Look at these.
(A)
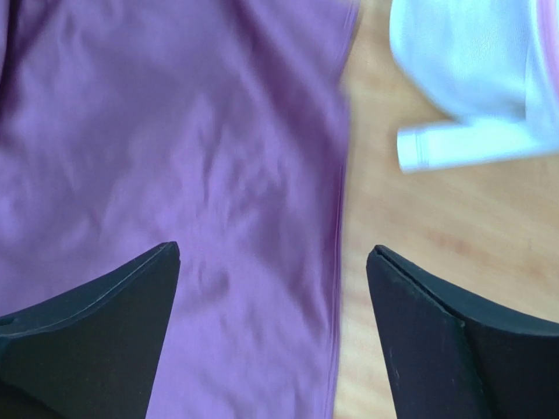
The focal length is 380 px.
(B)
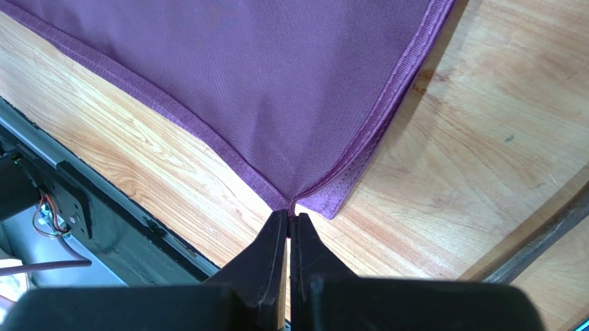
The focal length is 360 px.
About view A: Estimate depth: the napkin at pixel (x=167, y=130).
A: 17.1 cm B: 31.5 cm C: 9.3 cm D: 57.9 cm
B
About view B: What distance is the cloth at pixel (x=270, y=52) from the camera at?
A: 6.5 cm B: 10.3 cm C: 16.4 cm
C
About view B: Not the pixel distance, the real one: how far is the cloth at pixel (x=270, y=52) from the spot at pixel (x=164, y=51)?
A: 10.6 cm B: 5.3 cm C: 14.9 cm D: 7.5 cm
D
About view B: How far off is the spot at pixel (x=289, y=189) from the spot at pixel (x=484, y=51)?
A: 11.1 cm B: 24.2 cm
A
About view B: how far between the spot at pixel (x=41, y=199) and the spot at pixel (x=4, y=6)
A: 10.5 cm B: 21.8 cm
B
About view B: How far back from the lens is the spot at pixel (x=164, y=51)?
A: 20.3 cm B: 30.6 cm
A
